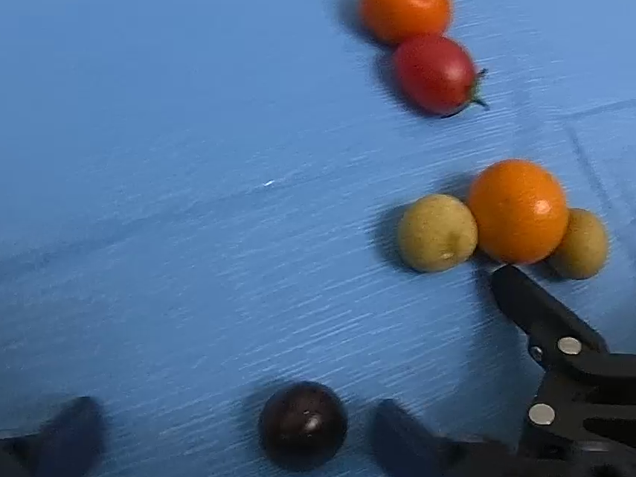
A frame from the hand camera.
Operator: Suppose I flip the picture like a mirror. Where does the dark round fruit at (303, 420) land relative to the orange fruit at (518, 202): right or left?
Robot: right
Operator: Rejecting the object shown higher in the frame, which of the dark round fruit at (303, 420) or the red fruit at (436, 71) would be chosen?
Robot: the dark round fruit
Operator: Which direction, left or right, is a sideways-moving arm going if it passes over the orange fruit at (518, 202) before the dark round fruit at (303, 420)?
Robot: left
